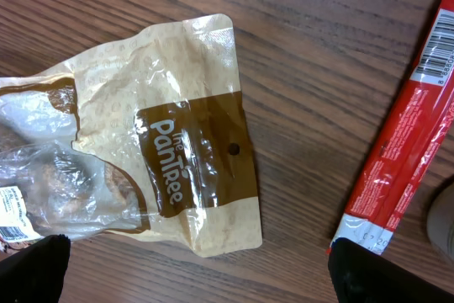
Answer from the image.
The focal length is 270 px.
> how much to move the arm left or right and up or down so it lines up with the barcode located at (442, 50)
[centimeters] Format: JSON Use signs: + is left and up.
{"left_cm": -12, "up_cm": 6}
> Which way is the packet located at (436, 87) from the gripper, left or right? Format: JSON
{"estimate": "right"}
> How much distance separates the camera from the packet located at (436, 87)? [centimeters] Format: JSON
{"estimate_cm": 13}
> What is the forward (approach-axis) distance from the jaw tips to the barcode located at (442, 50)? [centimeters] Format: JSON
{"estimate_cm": 7}
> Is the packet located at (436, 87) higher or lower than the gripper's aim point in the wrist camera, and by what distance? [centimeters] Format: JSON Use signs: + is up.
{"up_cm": 4}
